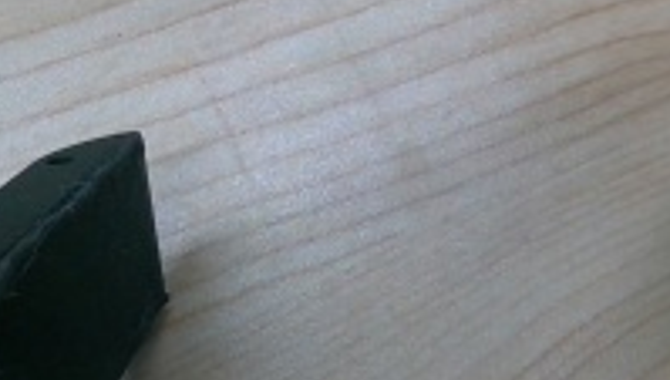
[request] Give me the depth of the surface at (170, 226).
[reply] Roughly 0.106 meters.
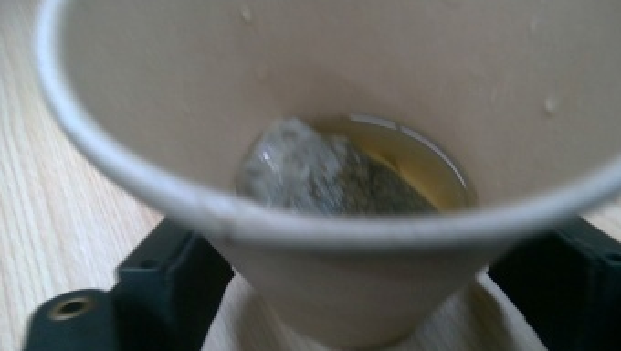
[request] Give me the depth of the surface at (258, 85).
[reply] Roughly 0.093 meters.
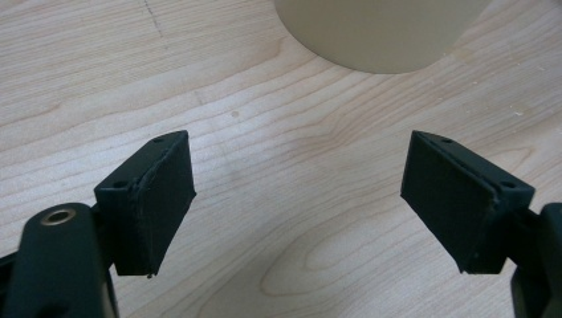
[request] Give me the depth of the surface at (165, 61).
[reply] Roughly 0.170 meters.
